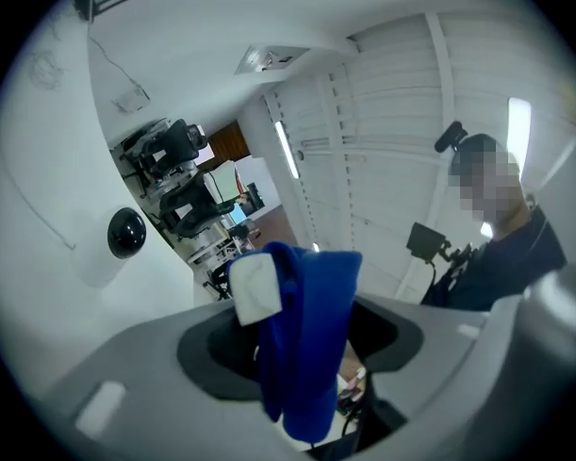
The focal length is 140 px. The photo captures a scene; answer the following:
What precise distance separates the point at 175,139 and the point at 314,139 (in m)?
2.226

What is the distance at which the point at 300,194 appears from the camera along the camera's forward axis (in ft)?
12.538

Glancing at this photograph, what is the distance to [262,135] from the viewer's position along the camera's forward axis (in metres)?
3.106

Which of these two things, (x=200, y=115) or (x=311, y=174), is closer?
(x=200, y=115)

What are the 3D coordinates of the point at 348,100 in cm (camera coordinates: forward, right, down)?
(138.5, 78.9, -175.1)

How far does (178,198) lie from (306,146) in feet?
8.192

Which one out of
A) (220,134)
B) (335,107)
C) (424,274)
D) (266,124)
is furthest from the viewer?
(220,134)

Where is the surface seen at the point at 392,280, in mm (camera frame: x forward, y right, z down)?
(2618, 2304, 1139)

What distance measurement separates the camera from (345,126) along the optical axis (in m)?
1.695

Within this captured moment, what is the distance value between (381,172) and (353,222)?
1322mm

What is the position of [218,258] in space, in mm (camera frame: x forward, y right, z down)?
(2573, -1337, 547)

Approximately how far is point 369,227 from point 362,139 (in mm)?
1610

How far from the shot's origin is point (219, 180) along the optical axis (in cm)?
116.7

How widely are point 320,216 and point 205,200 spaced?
3015 mm

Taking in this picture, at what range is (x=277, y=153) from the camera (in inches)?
134.95

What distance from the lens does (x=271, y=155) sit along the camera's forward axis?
3449mm

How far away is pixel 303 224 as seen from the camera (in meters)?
4.688

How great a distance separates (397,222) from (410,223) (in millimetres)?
224

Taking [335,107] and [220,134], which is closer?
[335,107]

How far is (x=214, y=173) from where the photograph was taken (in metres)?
1.139

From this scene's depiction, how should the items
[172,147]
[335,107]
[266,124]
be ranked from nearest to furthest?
[172,147] → [335,107] → [266,124]

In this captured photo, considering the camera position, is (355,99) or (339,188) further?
(339,188)

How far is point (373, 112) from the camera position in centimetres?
124.8
